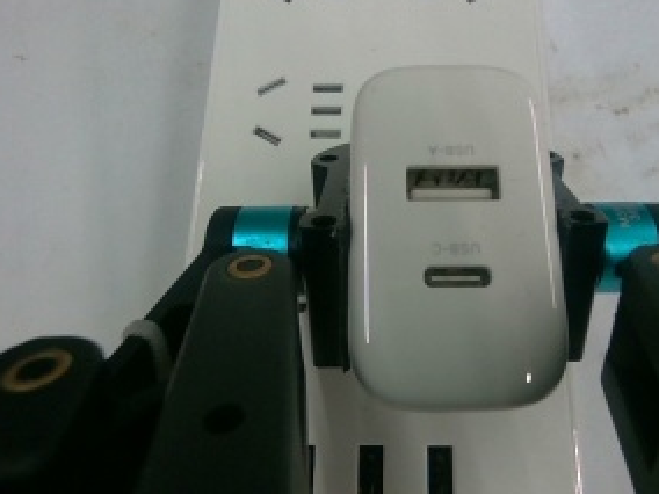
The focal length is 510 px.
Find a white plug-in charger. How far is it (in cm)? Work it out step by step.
Position in the image: (455, 277)
Endpoints: (457, 68), (457, 407)
Size in the image = 407 - 68 = 339 px
True size: about 5.8 cm
Distance = focal length * true size / size in the image = 510 * 5.8 / 339 = 8.7 cm
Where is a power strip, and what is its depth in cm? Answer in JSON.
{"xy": [346, 8], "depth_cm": 13.4}
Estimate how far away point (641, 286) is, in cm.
7.3
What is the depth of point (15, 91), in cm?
16.1
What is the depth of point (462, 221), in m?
0.084
